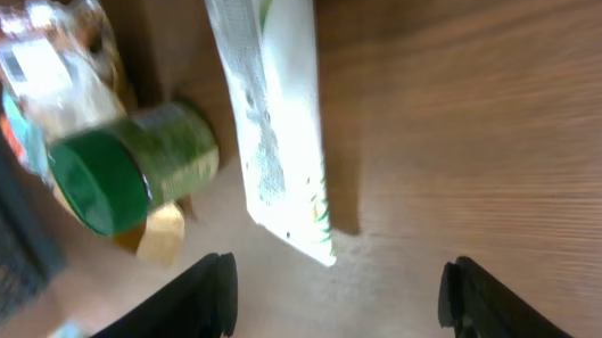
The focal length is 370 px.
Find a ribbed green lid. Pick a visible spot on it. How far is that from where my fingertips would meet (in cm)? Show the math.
Where the fingertips would meet: pixel (333, 276), depth ≈ 9.5 cm
Ribbed green lid: pixel (93, 169), depth ≈ 19.9 cm
Ahead = object depth - fingertip depth = 19.9 - 9.5 = 10.4 cm
Right of the fingertips ≈ -13.1 cm
Down from the fingertips ≈ -2.0 cm
Distance = √(ahead² + right² + down²) = √(10.4² + (-13.1)² + (-2.0)²) = 16.8 cm
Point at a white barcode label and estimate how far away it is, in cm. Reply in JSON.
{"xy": [35, 69], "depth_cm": 29.6}
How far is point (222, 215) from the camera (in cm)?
30.0
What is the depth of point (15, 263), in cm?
59.7
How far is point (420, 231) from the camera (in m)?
0.196
